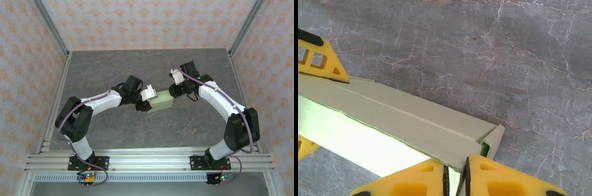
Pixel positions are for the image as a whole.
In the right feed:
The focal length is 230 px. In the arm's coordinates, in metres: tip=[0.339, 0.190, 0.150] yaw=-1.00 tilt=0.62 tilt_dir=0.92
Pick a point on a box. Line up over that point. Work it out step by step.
Box: at (385, 123)
Where the gripper would land: (457, 166)
Error right in the image ≈ -0.033 m
Error up in the image ≈ 0.017 m
Image right, in the arm's axes = (cos(yaw), sin(yaw)) = (cos(-1.00), sin(-1.00)) = (0.540, -0.841)
Image up, in the arm's axes = (-sin(yaw), cos(yaw)) = (0.841, 0.540)
Move = error right × image right + error up × image up = -0.033 × (0.540, -0.841) + 0.017 × (0.841, 0.540) = (-0.004, 0.037) m
Target = tip + move = (0.339, 0.190) + (-0.004, 0.037) = (0.335, 0.227) m
Length of the move = √((-0.004)² + 0.037²) = 0.037 m
Lined up already (within 0.02 m)? 0.037 ≥ 0.02, so no
